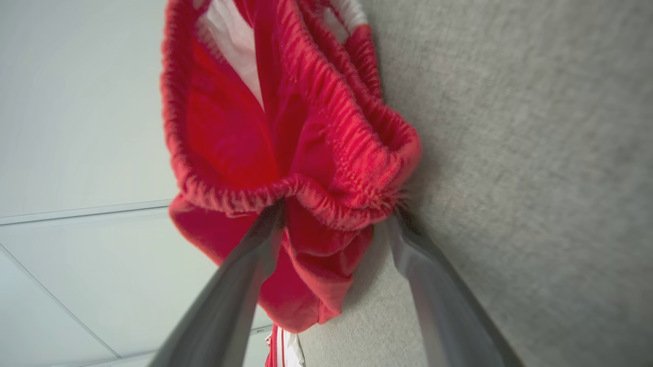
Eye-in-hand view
As far as I can tell, the spot at pixel [81, 320] is 0.879 m from the camera.
The actual distance between the spot at pixel [123, 206] and the spot at pixel [70, 248] is close to 0.225 m.
The z-distance from the camera to the spot at pixel [70, 248] is 0.716 m.
Along the depth axis, the spot at pixel [123, 206] lies beyond the spot at pixel [59, 129] by 0.164 m.
